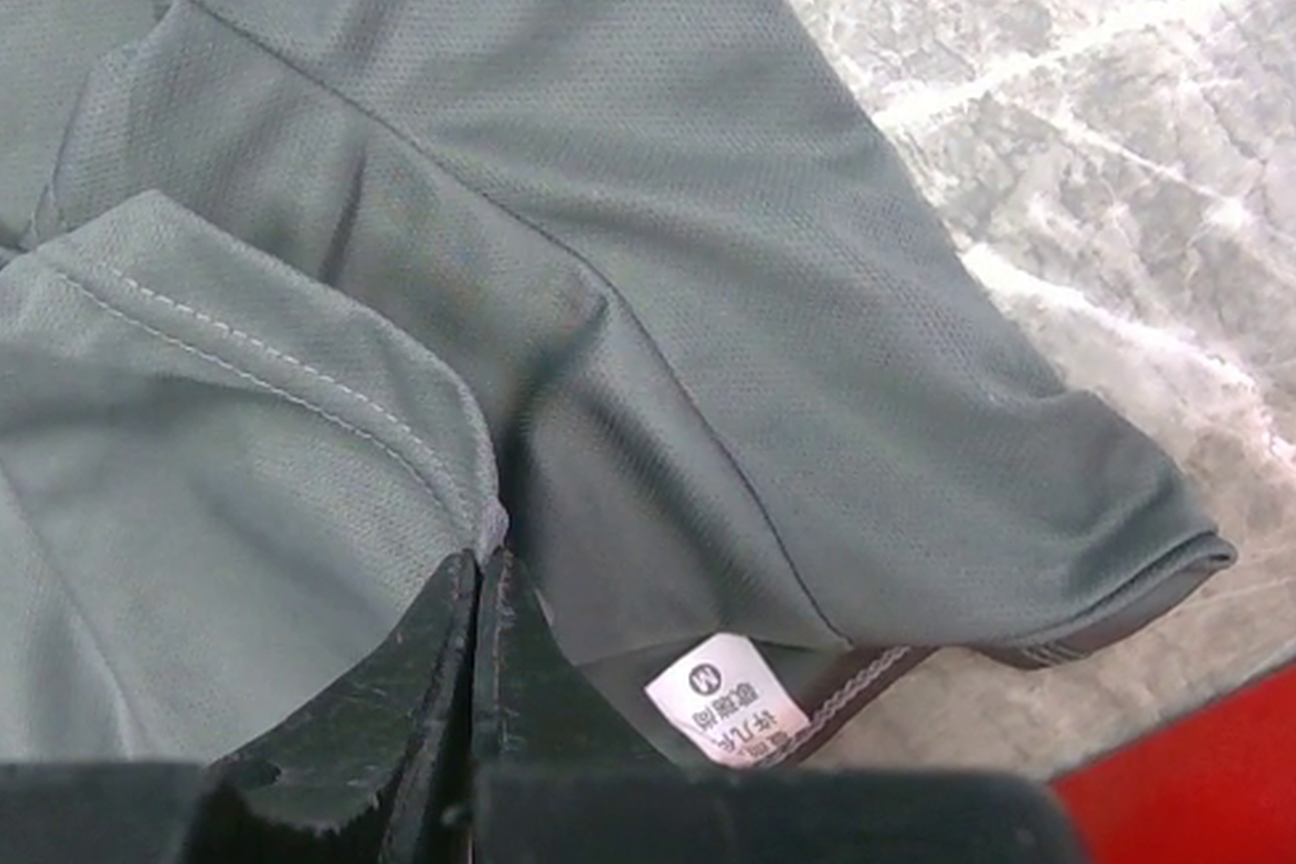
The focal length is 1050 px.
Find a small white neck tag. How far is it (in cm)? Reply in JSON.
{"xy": [719, 693], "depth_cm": 22.7}
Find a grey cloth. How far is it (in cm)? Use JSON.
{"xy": [176, 216], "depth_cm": 18.1}
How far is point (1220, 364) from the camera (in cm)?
21.3
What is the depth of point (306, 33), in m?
0.19
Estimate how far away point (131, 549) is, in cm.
20.5
